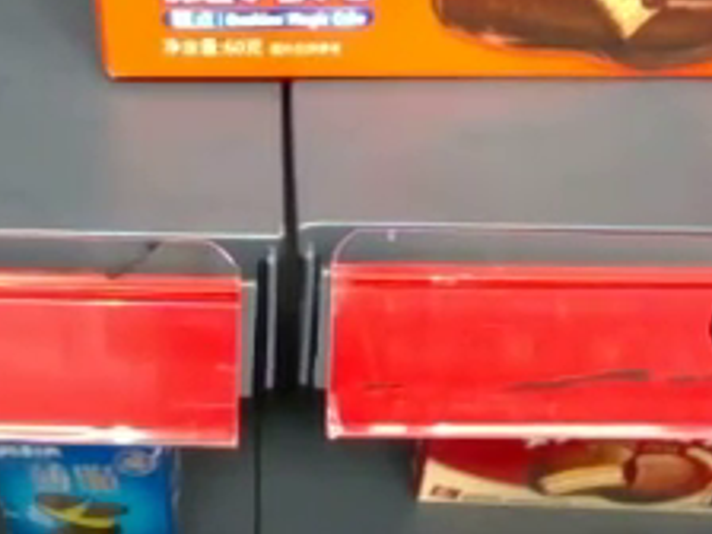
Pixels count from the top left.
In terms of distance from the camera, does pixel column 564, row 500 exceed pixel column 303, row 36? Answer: yes
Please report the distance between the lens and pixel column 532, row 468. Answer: about 636 millimeters
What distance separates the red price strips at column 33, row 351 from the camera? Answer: about 233 millimeters
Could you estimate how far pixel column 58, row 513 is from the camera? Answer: about 546 millimeters
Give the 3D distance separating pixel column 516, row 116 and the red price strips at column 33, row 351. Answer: about 133 millimeters
